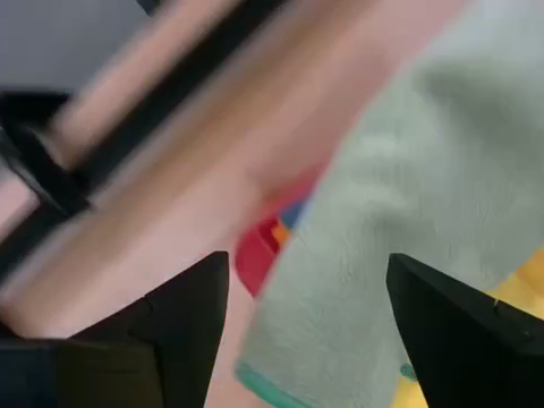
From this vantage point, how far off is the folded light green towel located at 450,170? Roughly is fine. 20cm from the camera.
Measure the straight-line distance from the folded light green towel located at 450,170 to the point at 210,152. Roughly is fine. Close to 15cm.
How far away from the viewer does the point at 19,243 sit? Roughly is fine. About 24cm from the camera.
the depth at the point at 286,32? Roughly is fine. 23cm or so.
